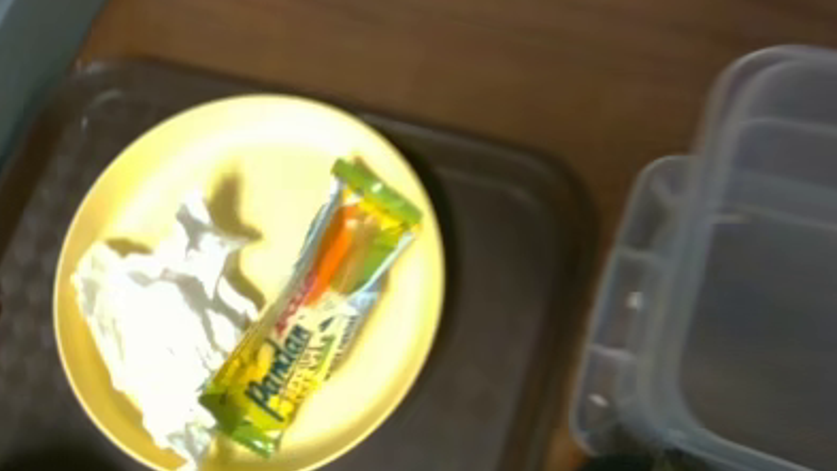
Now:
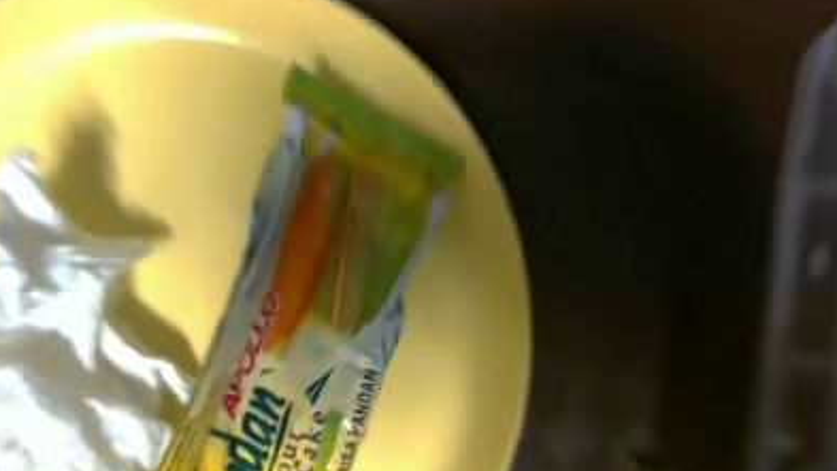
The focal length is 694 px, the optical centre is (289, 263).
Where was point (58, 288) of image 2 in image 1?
[203, 252]
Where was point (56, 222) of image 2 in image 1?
[207, 221]
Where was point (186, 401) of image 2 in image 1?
[256, 321]
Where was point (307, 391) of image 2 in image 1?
[320, 325]
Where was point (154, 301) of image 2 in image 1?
[248, 274]
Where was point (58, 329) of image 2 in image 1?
[198, 277]
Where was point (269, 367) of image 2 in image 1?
[304, 314]
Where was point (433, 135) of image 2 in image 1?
[409, 200]
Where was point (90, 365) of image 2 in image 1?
[211, 297]
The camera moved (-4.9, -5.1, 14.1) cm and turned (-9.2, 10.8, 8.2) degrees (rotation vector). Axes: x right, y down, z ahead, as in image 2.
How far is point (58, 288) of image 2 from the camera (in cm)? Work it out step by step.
In image 1: (203, 252)
Lens distortion: small
Corrected for the turn = (203, 252) rotated by (9.2, -10.8, -8.2) degrees = (54, 159)
Parallax in y = 159 − 288 = -129 px
Pixels from centre = 159 − 263 = -104 px
Depth = (focal length × move down − pixels from centre × move ahead) / parallax = (694 × (-5.1) − (-104) × 14.1) / (-129) = (-3539.4 − (-1466.4)) / (-129) = -2073 / (-129) = 16.1 cm
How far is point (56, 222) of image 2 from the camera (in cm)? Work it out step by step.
In image 1: (207, 221)
Lens distortion: small
Corrected for the turn = (207, 221) rotated by (9.2, -10.8, -8.2) degrees = (52, 126)
Parallax in y = 126 − 222 = -96 px
Pixels from centre = 126 − 263 = -137 px
Depth = (focal length × move down − pixels from centre × move ahead) / parallax = (694 × (-5.1) − (-137) × 14.1) / (-96) = (-3539.4 − (-1931.7)) / (-96) = -1607.7 / (-96) = 16.7 cm
